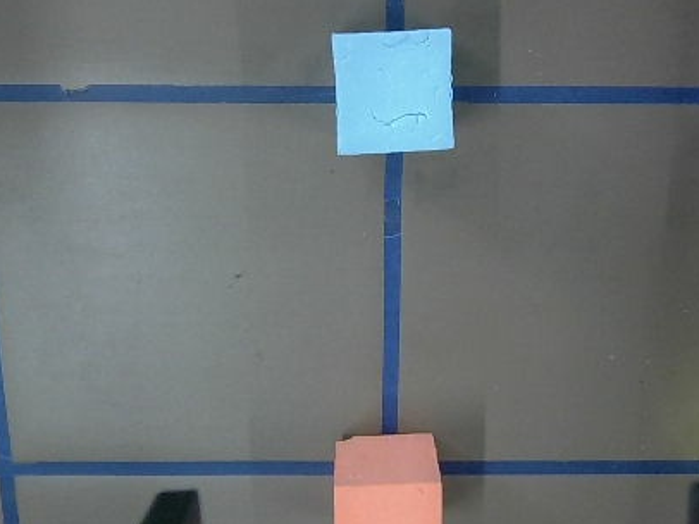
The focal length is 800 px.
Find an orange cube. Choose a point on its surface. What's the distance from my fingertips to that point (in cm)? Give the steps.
Where the fingertips would meet: at (439, 504), depth ≈ 16.0 cm
Orange cube: at (386, 474), depth ≈ 46.5 cm
Forward = object depth − fingertip depth = 46.5 − 16.0 = 30.5 cm
Right of the fingertips ≈ -0.8 cm
Down from the fingertips ≈ 9.3 cm
Distance = √(forward² + right² + down²) = √(30.5² + (-0.8)² + 9.3²) = 31.9 cm
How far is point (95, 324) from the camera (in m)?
0.491
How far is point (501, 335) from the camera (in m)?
0.496
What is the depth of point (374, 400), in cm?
50.6
